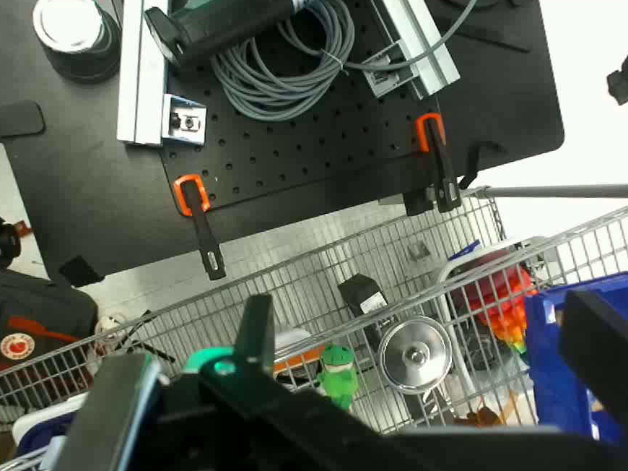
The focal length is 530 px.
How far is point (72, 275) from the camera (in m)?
0.551
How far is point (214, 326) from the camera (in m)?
1.316
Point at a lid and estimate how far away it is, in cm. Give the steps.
Position in the image: (416, 347)
Edge pixels: (399, 321), (432, 387)
Size in the image = √((432 − 399)² + (387 − 321)²) = 74 px
Physical size ≈ 9.2 cm
Distance = focal length × physical size ÷ size in the image = 530 × 9.2 ÷ 74 = 65.9 cm
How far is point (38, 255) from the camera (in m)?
1.237
